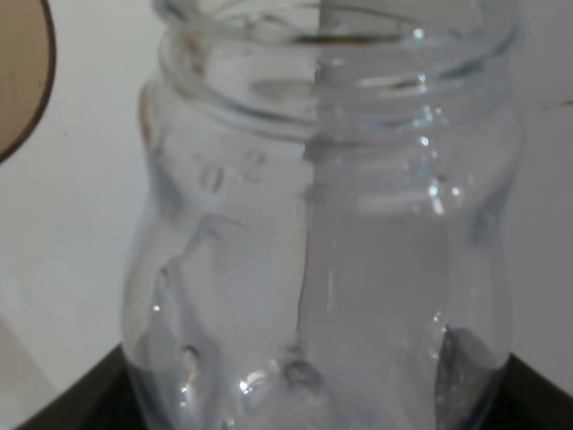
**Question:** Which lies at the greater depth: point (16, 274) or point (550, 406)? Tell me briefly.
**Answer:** Point (16, 274), by depth.

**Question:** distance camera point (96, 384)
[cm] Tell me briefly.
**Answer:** Estimated at 9.9 centimeters.

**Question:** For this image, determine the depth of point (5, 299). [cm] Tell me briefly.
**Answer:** 22.3 centimeters from the camera.

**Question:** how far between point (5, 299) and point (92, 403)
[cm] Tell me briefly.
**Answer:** Around 15.3 centimeters, point to point.

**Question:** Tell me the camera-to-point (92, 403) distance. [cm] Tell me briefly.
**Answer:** I'd estimate 9.3 centimeters.

